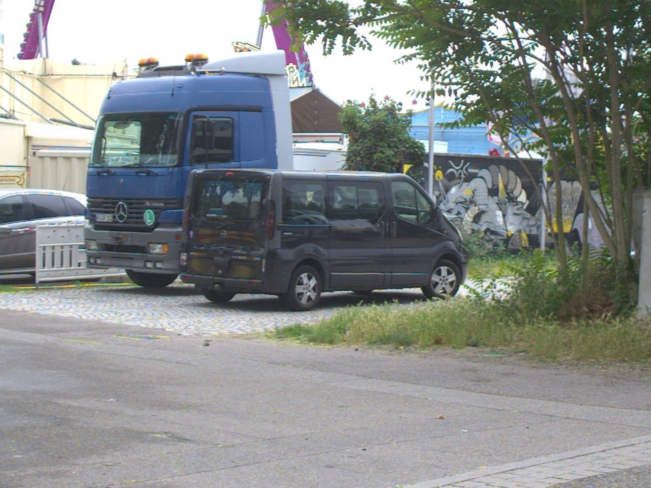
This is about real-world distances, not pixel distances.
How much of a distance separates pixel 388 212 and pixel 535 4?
8176mm

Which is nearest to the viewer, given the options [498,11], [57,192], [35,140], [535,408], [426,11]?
[535,408]

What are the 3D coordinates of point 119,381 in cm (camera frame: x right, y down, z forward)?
(-179, 118, 1460)

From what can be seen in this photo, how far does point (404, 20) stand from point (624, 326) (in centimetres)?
511

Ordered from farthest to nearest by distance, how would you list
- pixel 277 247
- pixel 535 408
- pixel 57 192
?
pixel 57 192 → pixel 277 247 → pixel 535 408

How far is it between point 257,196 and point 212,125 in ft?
5.19

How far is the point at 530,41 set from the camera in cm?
1827

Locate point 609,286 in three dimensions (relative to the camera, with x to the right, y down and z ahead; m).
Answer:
(3.07, 0.46, 18.27)

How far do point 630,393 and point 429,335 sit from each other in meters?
3.79

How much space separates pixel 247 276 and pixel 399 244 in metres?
2.56

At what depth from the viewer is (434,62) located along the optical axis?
58.9 feet

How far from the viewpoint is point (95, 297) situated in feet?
82.9

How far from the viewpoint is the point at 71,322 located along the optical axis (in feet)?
66.9

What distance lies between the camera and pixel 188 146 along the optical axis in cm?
2781

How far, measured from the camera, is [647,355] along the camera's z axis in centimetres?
1582

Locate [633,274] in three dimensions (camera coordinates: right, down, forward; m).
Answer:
(3.22, 0.32, 17.70)

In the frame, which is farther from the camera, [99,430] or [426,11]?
[426,11]

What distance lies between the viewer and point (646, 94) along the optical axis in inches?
660

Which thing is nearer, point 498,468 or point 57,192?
point 498,468

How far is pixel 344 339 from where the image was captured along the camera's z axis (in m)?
17.8

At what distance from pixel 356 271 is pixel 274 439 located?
40.8 ft

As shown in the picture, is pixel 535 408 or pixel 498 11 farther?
pixel 498 11

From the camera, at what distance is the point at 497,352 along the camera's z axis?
16461 millimetres
